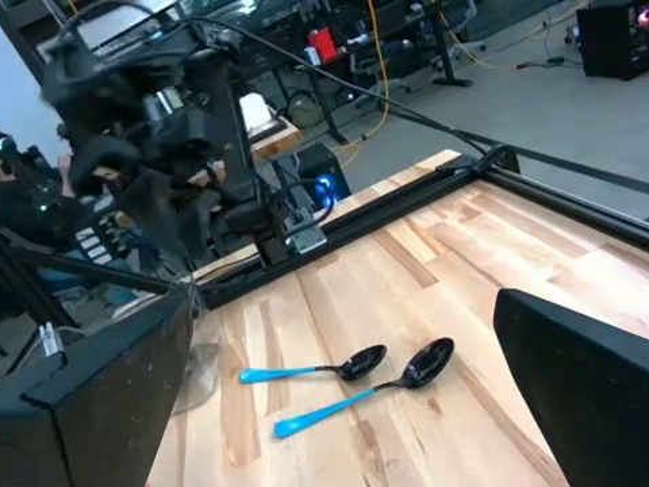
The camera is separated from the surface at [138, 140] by 429 millimetres.
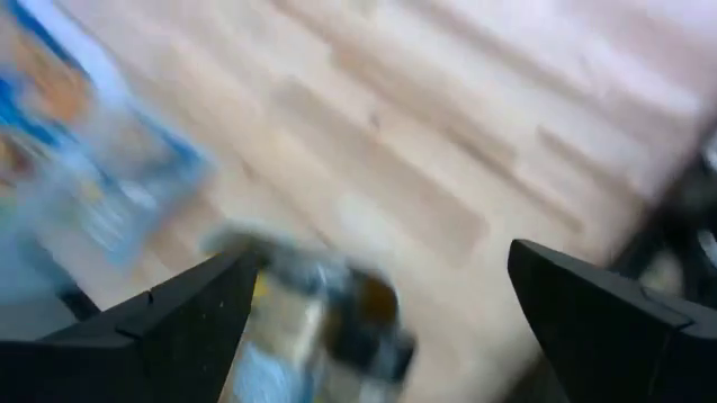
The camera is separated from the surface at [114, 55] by 375 millimetres.
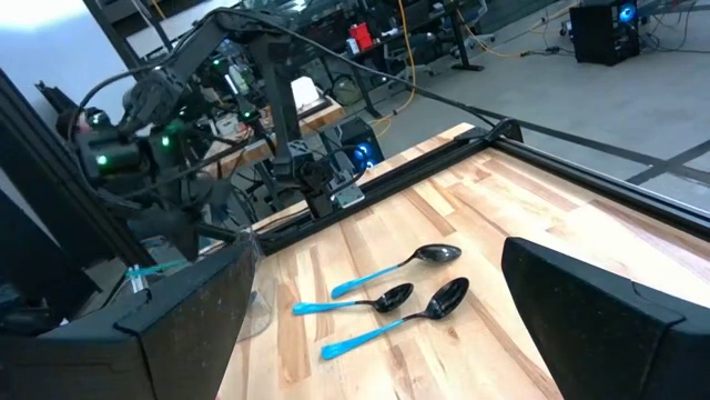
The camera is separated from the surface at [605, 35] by 3103 millimetres.
